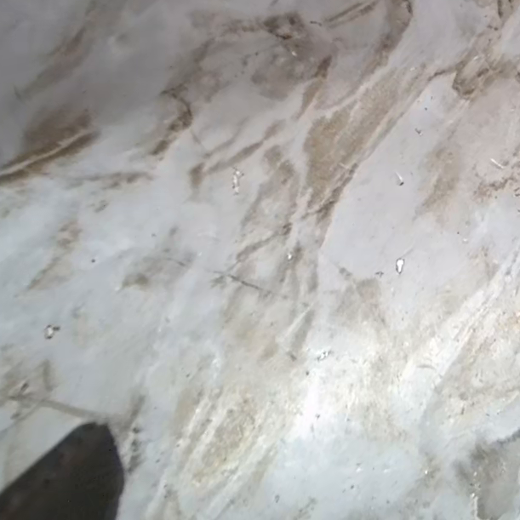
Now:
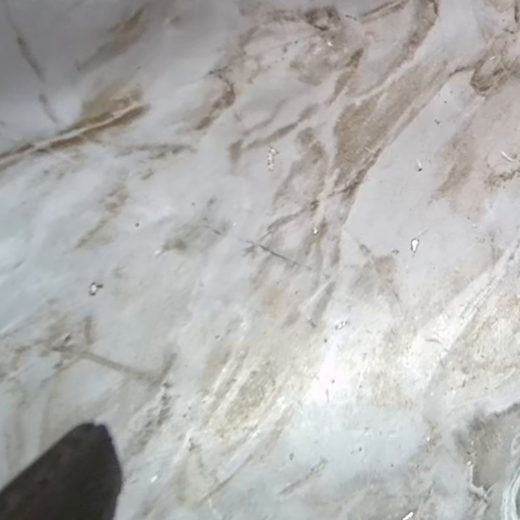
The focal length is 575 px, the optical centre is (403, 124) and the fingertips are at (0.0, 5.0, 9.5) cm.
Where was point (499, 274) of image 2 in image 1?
[495, 291]
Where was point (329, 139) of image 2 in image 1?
[299, 157]
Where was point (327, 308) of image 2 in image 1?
[307, 338]
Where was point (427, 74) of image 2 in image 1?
[404, 80]
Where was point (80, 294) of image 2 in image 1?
[35, 338]
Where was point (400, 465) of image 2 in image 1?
[397, 502]
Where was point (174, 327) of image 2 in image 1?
[141, 367]
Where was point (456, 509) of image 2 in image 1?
out of view
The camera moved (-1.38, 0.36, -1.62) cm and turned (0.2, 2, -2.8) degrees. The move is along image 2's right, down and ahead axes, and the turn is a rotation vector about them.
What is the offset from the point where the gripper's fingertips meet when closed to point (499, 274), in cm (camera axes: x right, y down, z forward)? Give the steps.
Same point in image 1: (495, 291)
Lens distortion: small
With the camera's turn undone = (495, 291) rotated by (-0.2, -2, 2.8) degrees = (466, 296)
Shift in x = 466 - 499 = -33 px
Pixels from centre = 466 - 403 = 63 px
Depth = (focal length · move right - pixels from centre · move ahead) / shift = (575 · (-1.38) - 63 · (-1.62)) / (-33) = (-793.5 - (-102.06)) / (-33) = -691.44 / (-33) = 21.0 cm
Right of the camera ≈ 3.5 cm
Down from the camera ≈ 5.1 cm
From the fingertips = (right, down, depth) - fingertips = (3.5, 5.1, 21.0) - (0.0, 5.0, 9.5) = (3.5, 0.1, 11.5) cm
Would the fingertips close on that exact spot? no
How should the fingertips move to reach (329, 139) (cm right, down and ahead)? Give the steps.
Same point in image 1: (299, 157)
Lens distortion: small
With the camera's turn undone = (299, 157) rotated by (-0.2, -2, 2.8) degrees = (277, 154)
Shift in x = 277 - 329 = -52 px
Pixels from centre = 277 - 403 = -126 px
Depth = (focal length · move right - pixels from centre · move ahead) / shift = (575 · (-1.38) - (-126) · (-1.62)) / (-52) = (-793.5 - 204.12) / (-52) = -997.62 / (-52) = 19.2 cm
Right of the camera = (x - centre x) · depth / focal length = (329 - 403) · 19.2 / 575 = -2.5 cm
Down from the camera = (y - centre y) · depth / focal length = (139 - 124) · 19.2 / 575 = 0.5 cm
From the fingertips = (right, down, depth) - fingertips = (-2.5, 0.5, 19.2) - (0.0, 5.0, 9.5) = (-2.5, -4.5, 9.7) cm
Would the fingertips close on that exact spot? no
